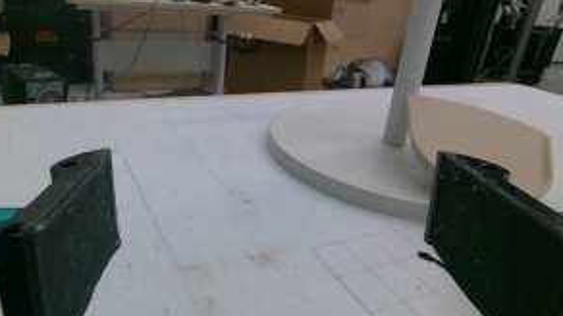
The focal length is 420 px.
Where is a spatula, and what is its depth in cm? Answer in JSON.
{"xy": [486, 149], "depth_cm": 28.1}
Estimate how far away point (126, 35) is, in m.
2.426
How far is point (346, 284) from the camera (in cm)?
20.2
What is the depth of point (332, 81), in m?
2.735
